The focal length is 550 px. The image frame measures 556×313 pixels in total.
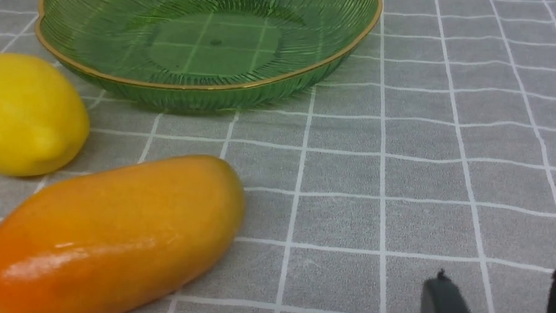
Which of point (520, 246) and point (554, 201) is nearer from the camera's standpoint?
point (520, 246)

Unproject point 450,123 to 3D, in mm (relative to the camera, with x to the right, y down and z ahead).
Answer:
(113, -21, 361)

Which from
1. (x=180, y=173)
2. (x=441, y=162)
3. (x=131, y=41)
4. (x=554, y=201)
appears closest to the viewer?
(x=180, y=173)

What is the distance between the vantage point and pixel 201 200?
241mm

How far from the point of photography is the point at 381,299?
25.6 cm

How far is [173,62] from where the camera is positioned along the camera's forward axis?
416mm

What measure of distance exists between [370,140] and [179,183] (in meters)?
0.148

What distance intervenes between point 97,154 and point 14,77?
0.213ft

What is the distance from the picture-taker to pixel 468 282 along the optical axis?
263mm

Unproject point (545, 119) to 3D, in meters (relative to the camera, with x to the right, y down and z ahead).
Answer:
(0.176, -0.024, 0.365)

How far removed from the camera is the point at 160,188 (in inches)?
9.34

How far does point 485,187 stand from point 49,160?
24.1cm

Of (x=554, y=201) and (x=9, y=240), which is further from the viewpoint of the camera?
(x=554, y=201)

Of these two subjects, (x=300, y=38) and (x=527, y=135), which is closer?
(x=527, y=135)

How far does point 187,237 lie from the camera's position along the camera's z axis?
0.230 meters

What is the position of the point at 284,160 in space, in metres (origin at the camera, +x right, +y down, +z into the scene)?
(0.004, 0.002, 0.332)

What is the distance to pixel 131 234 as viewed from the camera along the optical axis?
219 millimetres

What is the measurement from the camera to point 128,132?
35.3 centimetres

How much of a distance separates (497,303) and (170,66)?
27.4 centimetres

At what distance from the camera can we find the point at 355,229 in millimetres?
290

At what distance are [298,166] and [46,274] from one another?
0.533 feet

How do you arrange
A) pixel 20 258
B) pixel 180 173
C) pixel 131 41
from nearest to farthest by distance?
pixel 20 258 < pixel 180 173 < pixel 131 41

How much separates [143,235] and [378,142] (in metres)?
0.176
